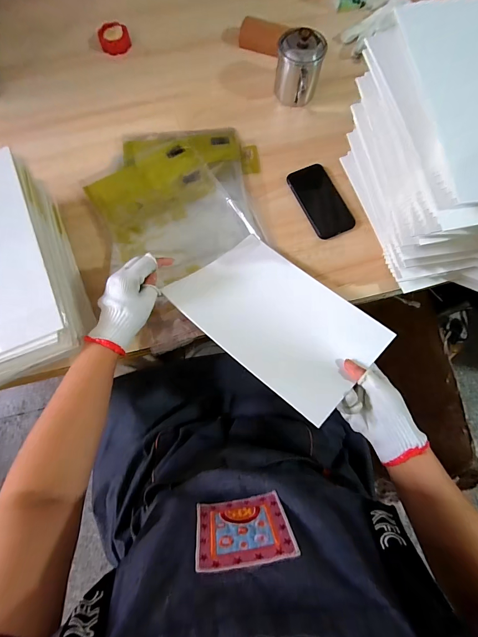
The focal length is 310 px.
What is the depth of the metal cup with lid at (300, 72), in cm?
59.3
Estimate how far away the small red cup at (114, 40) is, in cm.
66.0
